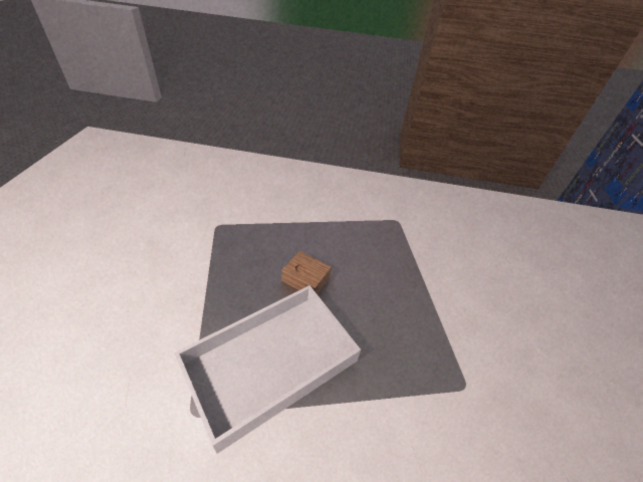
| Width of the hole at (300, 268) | 17 millimeters |
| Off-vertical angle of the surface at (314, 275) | 89 deg |
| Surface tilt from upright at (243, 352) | 90 deg |
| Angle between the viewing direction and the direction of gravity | 45 deg |
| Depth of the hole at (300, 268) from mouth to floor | 5 millimeters |
